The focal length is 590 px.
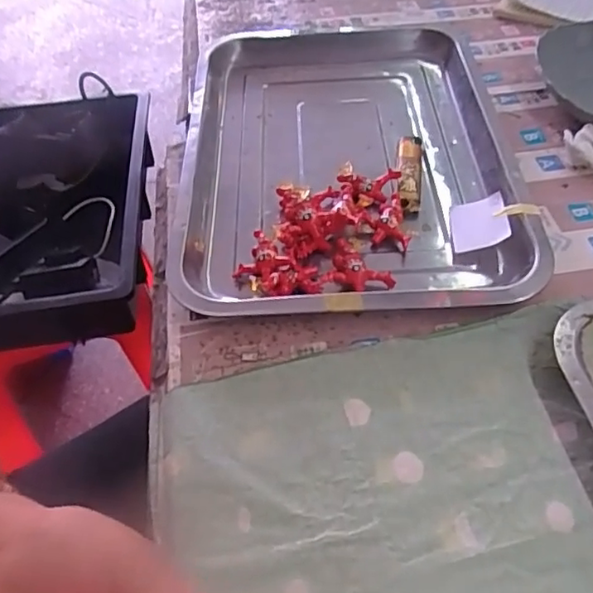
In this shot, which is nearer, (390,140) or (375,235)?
(375,235)

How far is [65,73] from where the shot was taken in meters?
2.21

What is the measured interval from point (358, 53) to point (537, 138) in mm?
203

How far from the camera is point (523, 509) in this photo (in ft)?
1.03

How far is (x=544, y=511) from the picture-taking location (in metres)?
0.31

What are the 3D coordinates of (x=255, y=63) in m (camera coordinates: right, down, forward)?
(-0.042, -0.240, 0.594)

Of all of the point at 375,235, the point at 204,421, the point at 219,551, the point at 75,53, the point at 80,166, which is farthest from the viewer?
the point at 75,53

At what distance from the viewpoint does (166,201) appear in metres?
0.49

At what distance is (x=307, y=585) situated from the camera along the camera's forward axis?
0.975 ft

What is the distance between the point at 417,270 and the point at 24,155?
0.72 meters

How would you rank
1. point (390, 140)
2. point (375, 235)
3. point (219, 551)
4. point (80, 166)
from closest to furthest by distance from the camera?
point (219, 551) < point (375, 235) < point (390, 140) < point (80, 166)

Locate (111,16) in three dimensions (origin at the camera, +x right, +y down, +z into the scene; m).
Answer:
(-0.785, -1.186, 2.445)

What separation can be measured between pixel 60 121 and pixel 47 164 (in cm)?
7.1

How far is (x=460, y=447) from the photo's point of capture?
33.7cm

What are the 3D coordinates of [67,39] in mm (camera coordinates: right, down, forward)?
(-956, -1075, 2416)

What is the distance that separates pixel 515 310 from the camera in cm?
38.5

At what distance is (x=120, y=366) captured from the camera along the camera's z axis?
4.261 ft

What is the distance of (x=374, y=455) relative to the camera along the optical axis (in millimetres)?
337

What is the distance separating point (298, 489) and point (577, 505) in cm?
14.6

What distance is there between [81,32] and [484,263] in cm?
251.2

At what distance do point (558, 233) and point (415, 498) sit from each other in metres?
0.23

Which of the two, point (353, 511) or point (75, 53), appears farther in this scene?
point (75, 53)

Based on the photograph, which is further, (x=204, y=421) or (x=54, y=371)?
(x=54, y=371)
